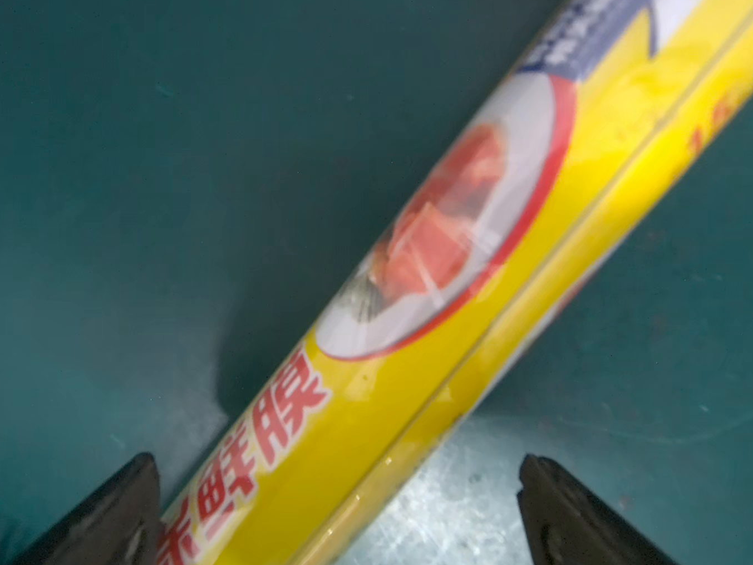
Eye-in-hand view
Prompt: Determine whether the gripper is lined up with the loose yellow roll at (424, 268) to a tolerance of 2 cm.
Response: no

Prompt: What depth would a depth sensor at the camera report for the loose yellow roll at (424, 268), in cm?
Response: 7.4 cm

